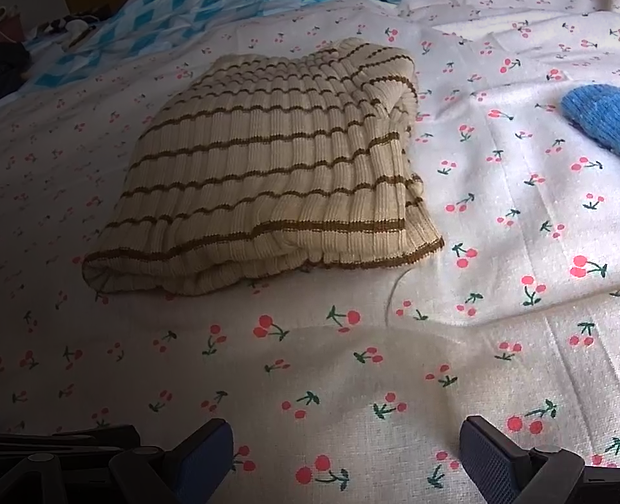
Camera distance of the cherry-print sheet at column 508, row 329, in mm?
191

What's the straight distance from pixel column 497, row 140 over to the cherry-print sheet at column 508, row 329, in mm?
150

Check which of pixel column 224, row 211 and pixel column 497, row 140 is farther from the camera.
pixel column 497, row 140

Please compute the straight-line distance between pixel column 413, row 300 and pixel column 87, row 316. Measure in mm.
183

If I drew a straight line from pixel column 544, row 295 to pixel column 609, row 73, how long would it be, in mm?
252

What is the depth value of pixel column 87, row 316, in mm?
258

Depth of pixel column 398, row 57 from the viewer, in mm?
332

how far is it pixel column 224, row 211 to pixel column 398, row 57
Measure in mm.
186

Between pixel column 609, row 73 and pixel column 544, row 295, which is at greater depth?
pixel column 609, row 73

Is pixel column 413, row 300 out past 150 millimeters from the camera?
Yes.

